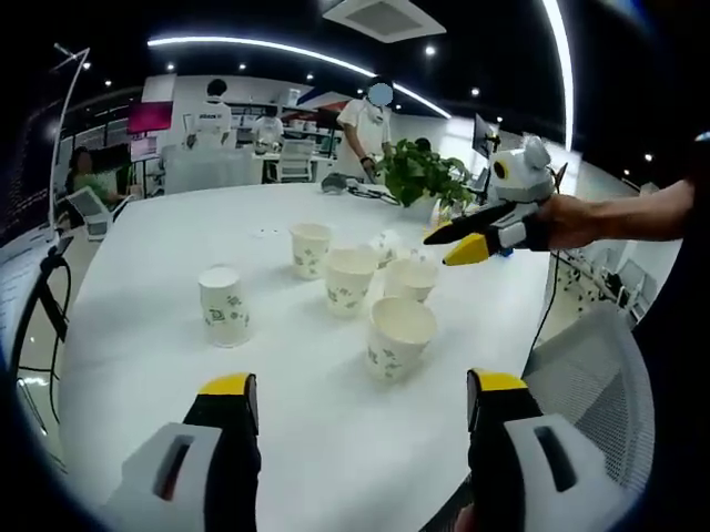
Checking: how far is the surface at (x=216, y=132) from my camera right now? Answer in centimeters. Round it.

About 164 centimeters.

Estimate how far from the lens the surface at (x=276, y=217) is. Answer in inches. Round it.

About 26 inches from the camera.

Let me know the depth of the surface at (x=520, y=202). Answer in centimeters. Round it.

Depth: 23 centimeters.

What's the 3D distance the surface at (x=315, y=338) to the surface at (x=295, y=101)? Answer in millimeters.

Straight line: 5654 millimeters.

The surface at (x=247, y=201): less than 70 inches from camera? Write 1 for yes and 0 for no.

1

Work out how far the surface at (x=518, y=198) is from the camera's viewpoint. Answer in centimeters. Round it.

That's 23 centimeters.

